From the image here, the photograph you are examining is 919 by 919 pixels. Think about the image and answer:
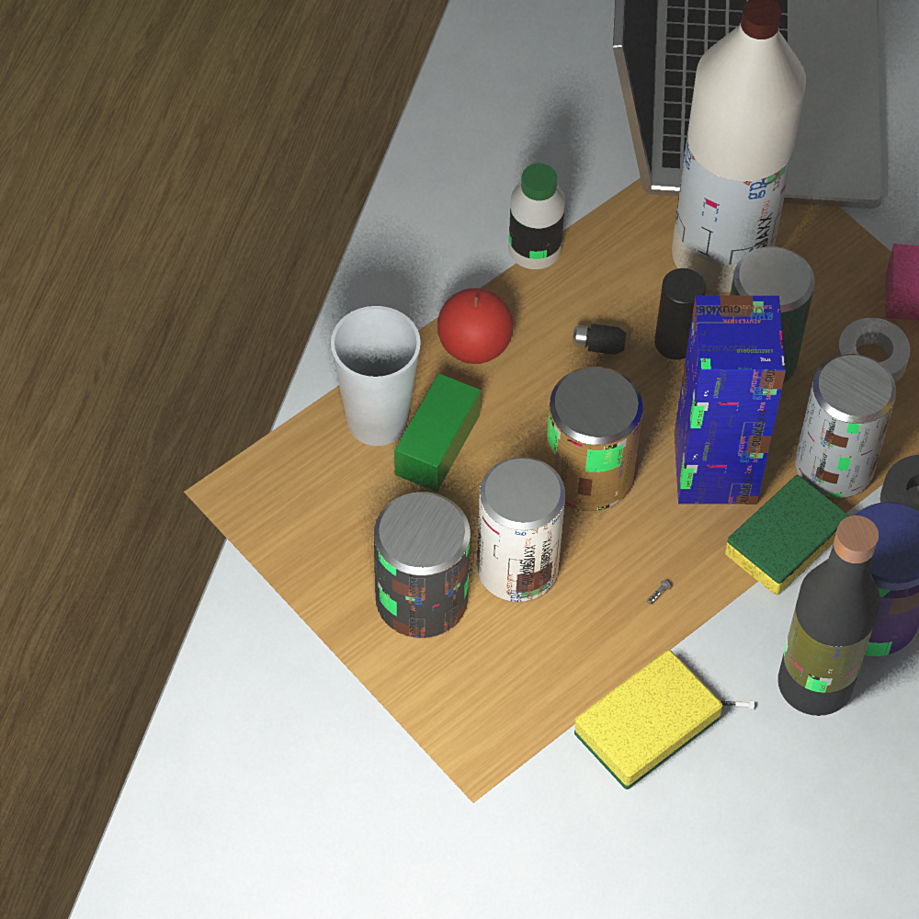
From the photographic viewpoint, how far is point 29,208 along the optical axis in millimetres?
3395

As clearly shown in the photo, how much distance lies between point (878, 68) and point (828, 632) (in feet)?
2.196

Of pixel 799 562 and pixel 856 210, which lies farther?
pixel 856 210

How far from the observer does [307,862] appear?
1.987 metres

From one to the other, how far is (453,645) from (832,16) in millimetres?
741

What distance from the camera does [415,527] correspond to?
201.7cm

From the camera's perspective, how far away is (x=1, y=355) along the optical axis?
327.3 centimetres

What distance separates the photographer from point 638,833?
2004mm

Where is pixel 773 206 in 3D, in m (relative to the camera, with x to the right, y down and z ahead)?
(0.262, -0.211, 2.191)

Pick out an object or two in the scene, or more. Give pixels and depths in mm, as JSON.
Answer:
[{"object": "sponge", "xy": [785, 535], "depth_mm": 2116}, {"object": "box", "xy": [728, 399], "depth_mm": 2027}]

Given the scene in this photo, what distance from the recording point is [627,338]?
88.47 inches

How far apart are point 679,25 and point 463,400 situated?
477mm

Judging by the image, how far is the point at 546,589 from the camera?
2105 mm

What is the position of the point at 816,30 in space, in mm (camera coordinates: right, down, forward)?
(329, -395, 2419)

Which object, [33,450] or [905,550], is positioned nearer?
[905,550]

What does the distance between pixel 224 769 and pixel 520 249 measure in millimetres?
538

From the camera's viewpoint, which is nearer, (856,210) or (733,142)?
(733,142)

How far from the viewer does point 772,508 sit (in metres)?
2.129
